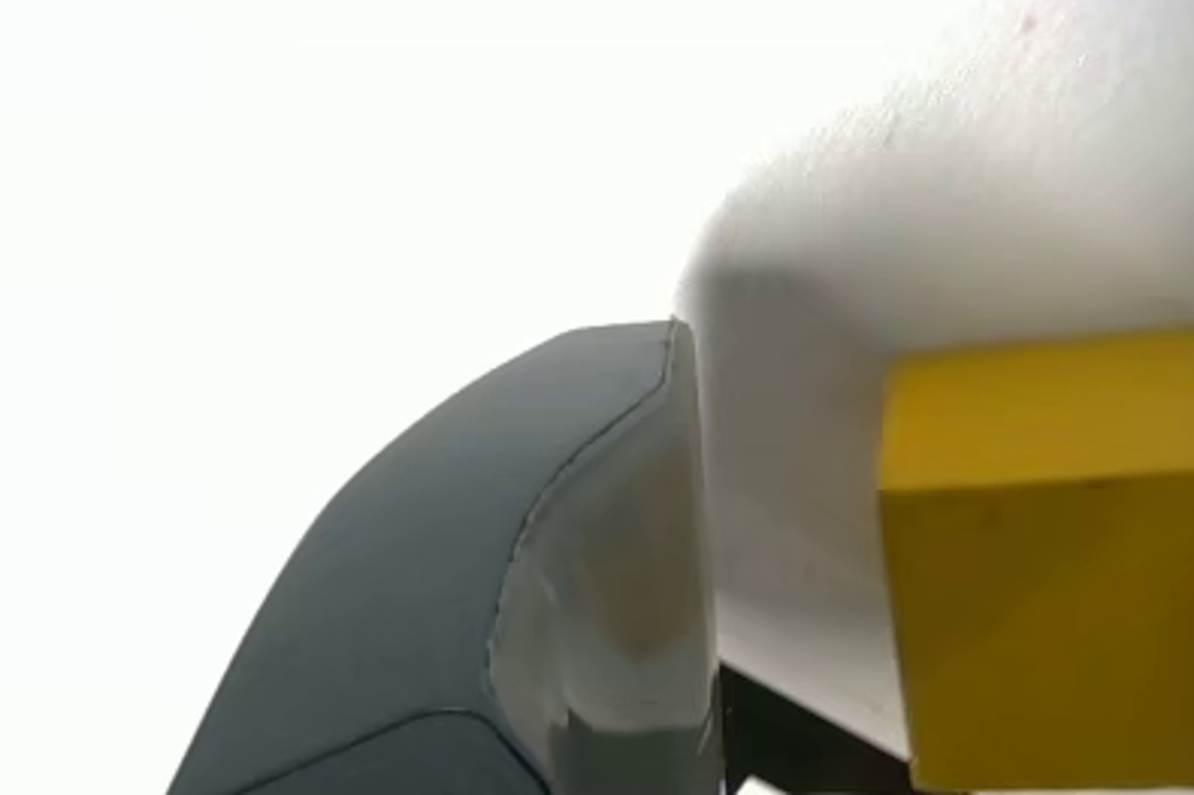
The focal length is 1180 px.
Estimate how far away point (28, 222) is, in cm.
17.7
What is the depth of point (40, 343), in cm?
18.6
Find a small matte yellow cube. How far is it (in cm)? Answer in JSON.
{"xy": [1089, 557], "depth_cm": 12.1}
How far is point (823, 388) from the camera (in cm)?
16.2
